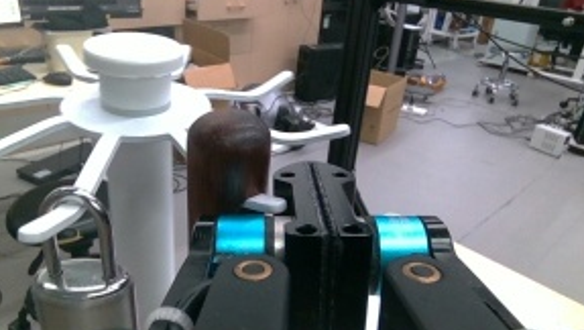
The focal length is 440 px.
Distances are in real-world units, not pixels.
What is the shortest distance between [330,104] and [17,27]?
2.409 meters

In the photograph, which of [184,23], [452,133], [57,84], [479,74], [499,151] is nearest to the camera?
[57,84]

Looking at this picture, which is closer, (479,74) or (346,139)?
(346,139)

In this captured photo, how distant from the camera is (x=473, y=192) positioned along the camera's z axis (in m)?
2.413

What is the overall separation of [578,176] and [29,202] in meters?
2.886

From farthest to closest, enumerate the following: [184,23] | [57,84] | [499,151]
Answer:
1. [499,151]
2. [184,23]
3. [57,84]

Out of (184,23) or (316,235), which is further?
(184,23)

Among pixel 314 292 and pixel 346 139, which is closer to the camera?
pixel 314 292

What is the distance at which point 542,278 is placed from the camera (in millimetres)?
1798

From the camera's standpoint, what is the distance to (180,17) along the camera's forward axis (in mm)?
2740

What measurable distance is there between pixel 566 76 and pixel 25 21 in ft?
16.781

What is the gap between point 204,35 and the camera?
2519mm

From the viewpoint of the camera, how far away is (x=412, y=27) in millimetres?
4079

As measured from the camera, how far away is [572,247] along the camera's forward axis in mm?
2022

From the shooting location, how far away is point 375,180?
2.439 meters

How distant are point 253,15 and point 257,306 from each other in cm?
323.7

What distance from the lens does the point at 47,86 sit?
4.577 ft

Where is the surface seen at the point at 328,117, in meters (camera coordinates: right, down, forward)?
(0.263, -0.348, 3.272)

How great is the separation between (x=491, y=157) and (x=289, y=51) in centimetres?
166.7

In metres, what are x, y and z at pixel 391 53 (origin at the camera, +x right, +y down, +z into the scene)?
(0.812, -0.907, 3.700)

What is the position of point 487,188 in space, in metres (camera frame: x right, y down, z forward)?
(1.061, 0.130, 2.461)

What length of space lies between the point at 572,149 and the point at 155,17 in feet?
9.283

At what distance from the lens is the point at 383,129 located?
2.900 metres
